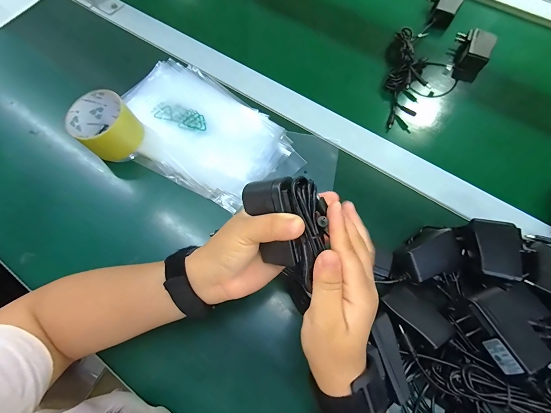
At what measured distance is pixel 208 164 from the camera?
41.2 cm

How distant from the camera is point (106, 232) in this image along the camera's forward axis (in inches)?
22.83

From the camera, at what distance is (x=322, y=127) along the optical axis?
1.442 ft

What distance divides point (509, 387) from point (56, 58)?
37.89 inches

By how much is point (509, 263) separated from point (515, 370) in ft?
0.334

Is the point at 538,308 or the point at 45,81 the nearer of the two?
the point at 538,308

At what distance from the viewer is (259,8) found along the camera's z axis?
868 millimetres

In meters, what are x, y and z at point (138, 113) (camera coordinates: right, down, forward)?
(-0.216, -0.145, 0.438)

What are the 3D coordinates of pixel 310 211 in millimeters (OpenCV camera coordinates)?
(26, 4, 213)

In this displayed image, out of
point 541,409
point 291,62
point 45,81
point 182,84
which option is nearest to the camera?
point 541,409

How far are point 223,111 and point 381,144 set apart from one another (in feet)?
0.781

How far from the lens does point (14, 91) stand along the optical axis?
616 mm

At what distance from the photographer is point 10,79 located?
60.0cm

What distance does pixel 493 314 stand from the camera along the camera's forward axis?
26.7 cm

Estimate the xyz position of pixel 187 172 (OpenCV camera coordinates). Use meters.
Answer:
(-0.130, -0.050, 0.414)

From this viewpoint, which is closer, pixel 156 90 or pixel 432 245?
pixel 432 245

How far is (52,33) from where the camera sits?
0.607 metres

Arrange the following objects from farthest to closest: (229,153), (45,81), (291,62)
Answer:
1. (291,62)
2. (45,81)
3. (229,153)

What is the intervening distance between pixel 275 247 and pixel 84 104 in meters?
0.356

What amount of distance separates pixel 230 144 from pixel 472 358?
37.8cm

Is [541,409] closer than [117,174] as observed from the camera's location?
Yes

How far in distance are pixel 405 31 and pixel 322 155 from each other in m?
0.285

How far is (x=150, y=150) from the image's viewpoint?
43.1cm
